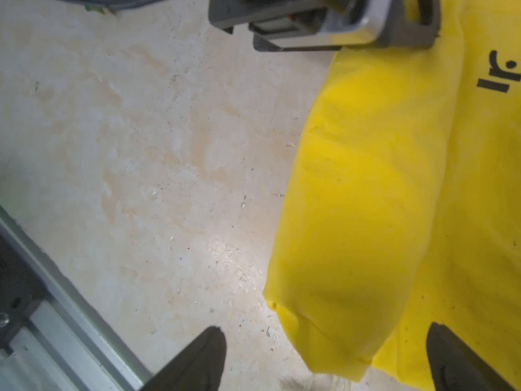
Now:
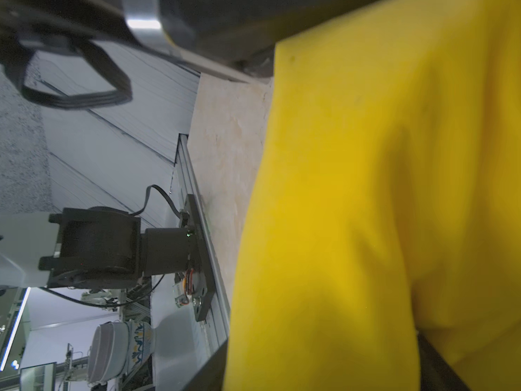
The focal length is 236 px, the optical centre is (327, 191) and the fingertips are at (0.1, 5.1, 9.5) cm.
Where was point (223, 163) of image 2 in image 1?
[64, 126]
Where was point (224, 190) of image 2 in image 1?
[68, 163]
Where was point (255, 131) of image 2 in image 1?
[156, 108]
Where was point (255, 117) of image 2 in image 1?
[157, 93]
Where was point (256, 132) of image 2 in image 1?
[157, 110]
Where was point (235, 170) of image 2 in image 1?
[105, 142]
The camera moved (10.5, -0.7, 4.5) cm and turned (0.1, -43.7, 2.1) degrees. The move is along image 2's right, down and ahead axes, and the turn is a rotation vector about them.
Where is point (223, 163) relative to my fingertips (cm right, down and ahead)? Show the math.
Match in image 1: (64, 126)
Lens distortion: small
With the camera's turn undone = (64, 126) rotated by (-0.1, 43.7, -2.1) degrees = (308, 152)
Disparity in x = 308 − 223 = 85 px
Pixels from centre = 308 − 327 = -19 px
Depth = (focal length × move right − pixels from centre × move ahead) / disparity = (236 × 10.5 − (-19) × 4.5) / 85 = (2478 − (-85.5)) / 85 = 2563.5 / 85 = 30.2 cm
Right of the camera ≈ -13.3 cm
Down from the camera ≈ -3.3 cm
Offset = (right, down, depth) − fingertips = (-13.3, -3.3, 30.2) − (0.1, 5.1, 9.5) = (-13.4, -8.4, 20.7) cm
Between the fingers? no
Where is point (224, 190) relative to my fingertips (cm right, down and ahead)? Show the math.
Match in image 1: (68, 163)
Lens distortion: small
With the camera's turn undone = (68, 163) rotated by (-0.1, 43.7, -2.1) degrees = (310, 176)
Disparity in x = 310 − 224 = 86 px
Pixels from centre = 310 − 327 = -17 px
Depth = (focal length × move right − pixels from centre × move ahead) / disparity = (236 × 10.5 − (-17) × 4.5) / 86 = (2478 − (-76.5)) / 86 = 2554.5 / 86 = 29.7 cm
Right of the camera = (x − centre x) × depth / focal length = (224 − 327) × 29.7 / 236 = -13.0 cm
Down from the camera = (y − centre y) × depth / focal length = (190 − 191) × 29.7 / 236 = -0.1 cm
Offset = (right, down, depth) − fingertips = (-13.0, -0.1, 29.7) − (0.1, 5.1, 9.5) = (-13.1, -5.2, 20.2) cm
Between the fingers? no
